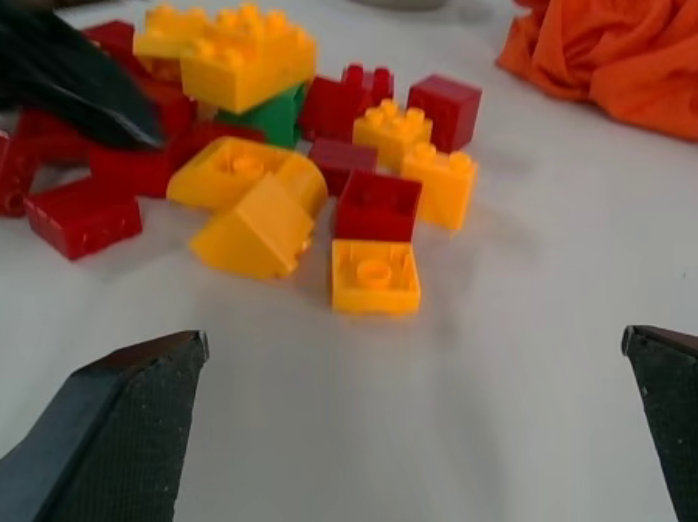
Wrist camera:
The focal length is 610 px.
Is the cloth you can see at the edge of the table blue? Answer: No, it's orange.
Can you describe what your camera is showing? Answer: A pile of red, yellow and green toy building bricks sits on a pale surface beyond the open gripper jaws, with a crumpled orange cloth at the upper right and a blurry dark object at the upper left.
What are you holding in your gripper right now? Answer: The gripper is open and isn't holding anything.
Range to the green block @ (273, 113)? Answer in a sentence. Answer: From the viewpoint of this photo, the green block @ (273, 113) is 301 mm away.
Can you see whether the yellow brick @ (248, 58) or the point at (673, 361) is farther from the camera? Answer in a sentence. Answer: Comparing the point at (673, 361) and the yellow brick @ (248, 58), the more distant object is the yellow brick @ (248, 58).
